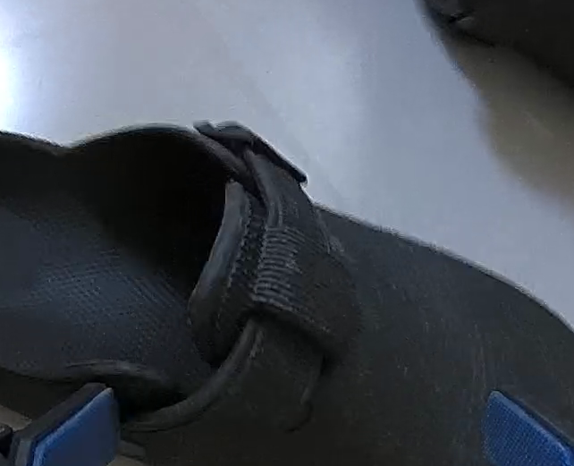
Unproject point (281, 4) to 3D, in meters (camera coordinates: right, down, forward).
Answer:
(-0.004, -0.123, 0.342)

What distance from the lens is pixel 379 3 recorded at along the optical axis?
0.356 m

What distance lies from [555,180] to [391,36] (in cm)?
11.7

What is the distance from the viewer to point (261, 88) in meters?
0.312

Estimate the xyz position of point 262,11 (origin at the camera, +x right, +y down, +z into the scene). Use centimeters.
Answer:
(-1.4, -11.7, 33.6)

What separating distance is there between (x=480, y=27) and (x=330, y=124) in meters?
0.087

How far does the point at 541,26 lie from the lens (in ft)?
0.902

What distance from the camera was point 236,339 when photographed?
157mm

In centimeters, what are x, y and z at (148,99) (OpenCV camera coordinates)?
(-6.4, -6.1, 29.8)

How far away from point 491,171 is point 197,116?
14.4 cm

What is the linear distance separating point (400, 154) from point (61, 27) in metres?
0.180

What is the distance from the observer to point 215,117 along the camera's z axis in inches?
11.83

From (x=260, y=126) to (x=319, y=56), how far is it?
56mm

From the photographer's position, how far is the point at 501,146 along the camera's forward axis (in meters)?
0.324

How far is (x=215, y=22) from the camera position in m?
0.327

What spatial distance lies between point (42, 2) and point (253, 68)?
118 millimetres

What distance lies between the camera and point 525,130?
0.332 metres

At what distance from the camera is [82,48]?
0.305 m
